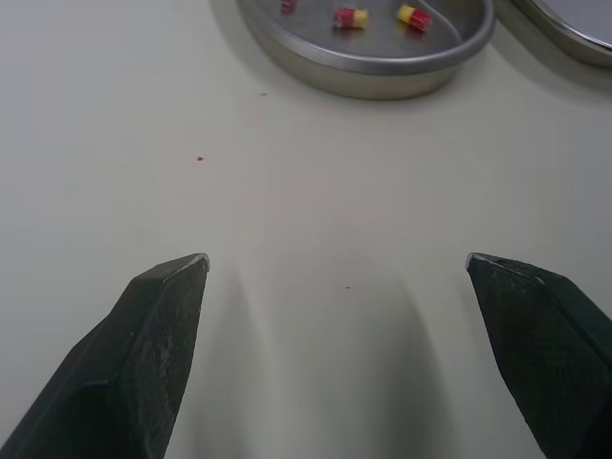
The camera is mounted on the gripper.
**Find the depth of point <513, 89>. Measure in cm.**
About 18.0 cm from the camera.

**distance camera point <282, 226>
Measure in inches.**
It's roughly 5.4 in from the lens.

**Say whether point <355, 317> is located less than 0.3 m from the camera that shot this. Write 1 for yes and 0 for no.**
1

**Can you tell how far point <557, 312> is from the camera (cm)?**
The depth is 6.8 cm.

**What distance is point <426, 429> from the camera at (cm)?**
That's 10.8 cm.

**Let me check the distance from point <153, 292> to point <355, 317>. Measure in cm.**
Roughly 7.0 cm in a straight line.

